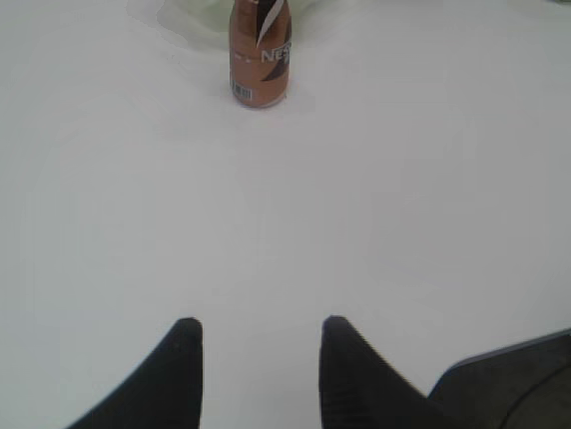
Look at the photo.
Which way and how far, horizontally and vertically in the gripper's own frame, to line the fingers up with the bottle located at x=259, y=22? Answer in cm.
Right by 0.1 cm, up by 8.1 cm.
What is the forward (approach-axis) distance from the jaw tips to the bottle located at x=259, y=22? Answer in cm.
34.9 cm.
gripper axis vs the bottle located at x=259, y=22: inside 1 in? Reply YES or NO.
NO
